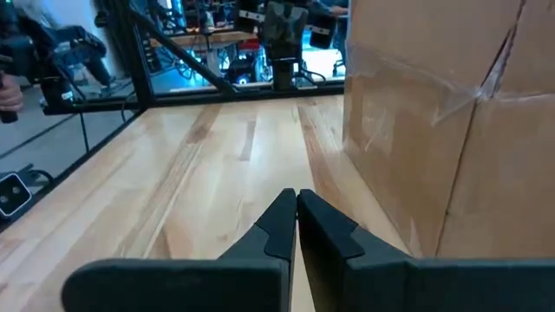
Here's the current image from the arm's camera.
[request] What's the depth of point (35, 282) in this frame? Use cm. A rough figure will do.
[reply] Around 27 cm
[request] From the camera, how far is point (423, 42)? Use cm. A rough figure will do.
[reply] Around 21 cm
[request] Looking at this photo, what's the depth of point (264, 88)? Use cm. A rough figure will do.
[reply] Around 72 cm
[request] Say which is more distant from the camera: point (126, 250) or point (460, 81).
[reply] Point (126, 250)
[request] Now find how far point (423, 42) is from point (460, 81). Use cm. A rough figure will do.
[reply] Around 5 cm
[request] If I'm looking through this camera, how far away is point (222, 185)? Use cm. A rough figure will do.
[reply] Around 39 cm
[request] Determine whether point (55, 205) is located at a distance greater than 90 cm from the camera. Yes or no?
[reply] No
